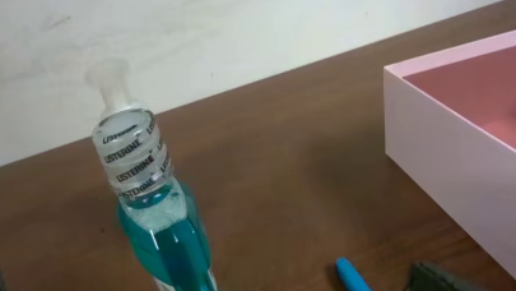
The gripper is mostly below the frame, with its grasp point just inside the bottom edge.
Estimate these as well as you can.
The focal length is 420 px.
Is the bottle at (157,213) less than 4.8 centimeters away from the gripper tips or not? Nope.
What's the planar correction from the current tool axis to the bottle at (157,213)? Left: 2.5 centimeters; down: 4.3 centimeters.
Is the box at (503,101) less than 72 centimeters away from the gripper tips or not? Yep.
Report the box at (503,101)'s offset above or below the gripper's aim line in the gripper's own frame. Down: 6.8 centimeters.
